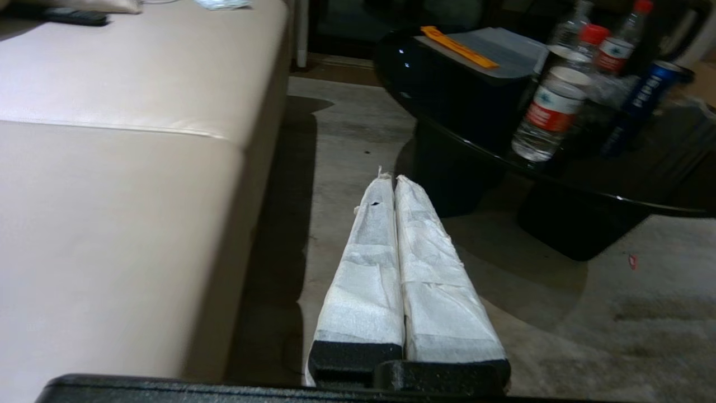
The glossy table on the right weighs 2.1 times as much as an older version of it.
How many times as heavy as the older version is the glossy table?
2.1 times
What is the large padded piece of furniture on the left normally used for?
It is normally used for sitting or lounging on.
How far would I have to move to get from the round black table at pixel (615, 184) to the spot at pixel (669, 166) in a straight line? In meters, please.
0.190
In this picture, how far from the camera is the round black table at pixel (615, 184)? In meters, please.
0.604
Kindly provide the distance between the spot at pixel (539, 303) and the sofa at pixel (112, 168). In meters, please.
0.973
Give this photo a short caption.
Gripper between a sofa and a low table
Under 0.33 meters from the camera, the spot at pixel (113, 166)?
no
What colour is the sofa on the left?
The sofa is cream or beige.
